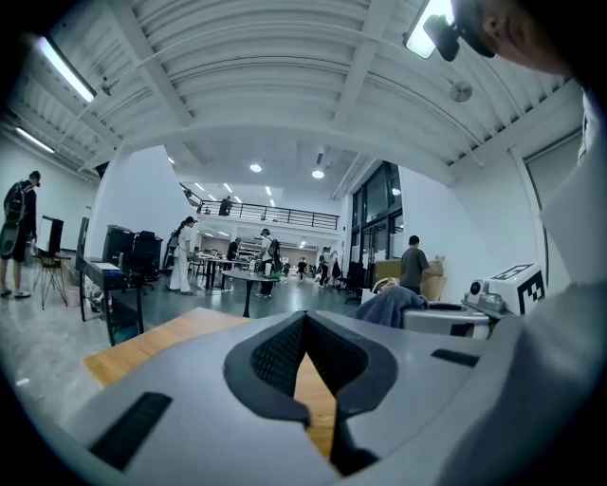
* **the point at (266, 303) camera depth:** 3.03 m
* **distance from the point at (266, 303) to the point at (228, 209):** 5.34 m
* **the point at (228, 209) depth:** 6.44 m
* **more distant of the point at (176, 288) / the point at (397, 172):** the point at (397, 172)
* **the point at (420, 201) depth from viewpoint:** 2.32 m
